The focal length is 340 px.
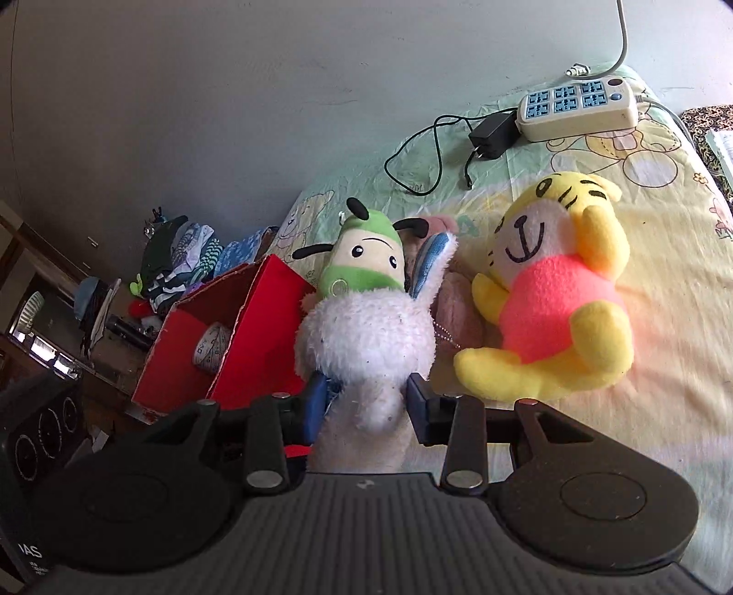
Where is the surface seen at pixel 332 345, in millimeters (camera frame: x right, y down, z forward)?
(-14, 20, 136)

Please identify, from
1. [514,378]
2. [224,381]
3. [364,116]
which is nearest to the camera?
[514,378]

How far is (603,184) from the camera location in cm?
20.3

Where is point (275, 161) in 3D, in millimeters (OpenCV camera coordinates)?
(-227, -333, 776)

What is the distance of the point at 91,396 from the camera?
1974mm

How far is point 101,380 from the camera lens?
9.979 ft

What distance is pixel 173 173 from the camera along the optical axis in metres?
0.881

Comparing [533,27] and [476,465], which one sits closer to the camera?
[476,465]

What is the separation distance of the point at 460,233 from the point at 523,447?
33.5 centimetres

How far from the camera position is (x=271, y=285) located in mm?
338

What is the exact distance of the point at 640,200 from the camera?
0.784ft

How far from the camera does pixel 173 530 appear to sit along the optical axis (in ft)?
0.125

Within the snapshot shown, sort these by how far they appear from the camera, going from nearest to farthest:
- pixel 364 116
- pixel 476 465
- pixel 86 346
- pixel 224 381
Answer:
pixel 476 465 → pixel 224 381 → pixel 364 116 → pixel 86 346

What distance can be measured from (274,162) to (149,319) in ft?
2.559

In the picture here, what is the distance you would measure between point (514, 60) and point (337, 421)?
600mm

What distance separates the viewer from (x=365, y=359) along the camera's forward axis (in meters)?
0.133

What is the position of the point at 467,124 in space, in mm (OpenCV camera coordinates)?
(169, -295, 513)

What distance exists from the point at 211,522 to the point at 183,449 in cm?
2.4

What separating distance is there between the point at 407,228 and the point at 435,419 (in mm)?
257

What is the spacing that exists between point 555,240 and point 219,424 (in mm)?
216

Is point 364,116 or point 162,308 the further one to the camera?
point 162,308

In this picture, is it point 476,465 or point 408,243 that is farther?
point 408,243

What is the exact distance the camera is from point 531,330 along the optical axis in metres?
0.198
